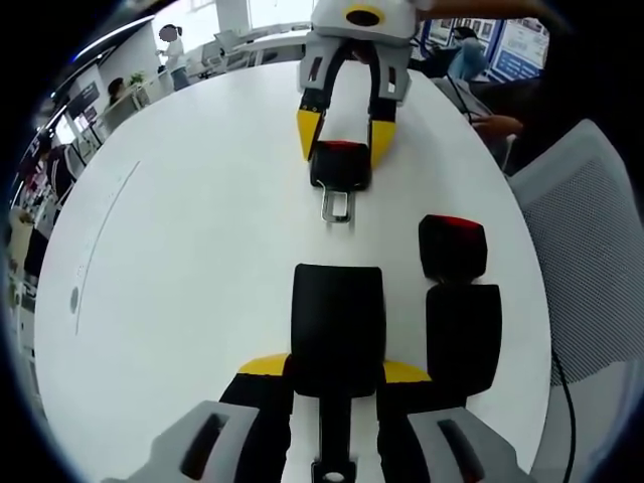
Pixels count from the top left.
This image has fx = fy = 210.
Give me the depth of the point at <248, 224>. 16.7 cm
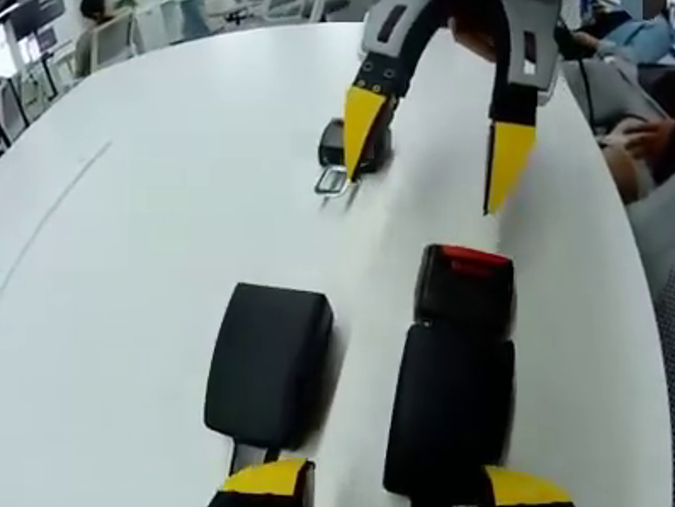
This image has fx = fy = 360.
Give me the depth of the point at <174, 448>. 15.7 cm
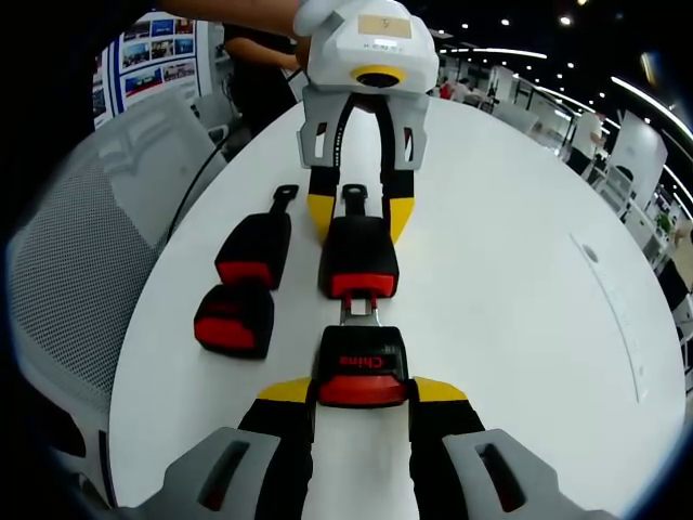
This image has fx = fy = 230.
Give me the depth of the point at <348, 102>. 13.3 cm
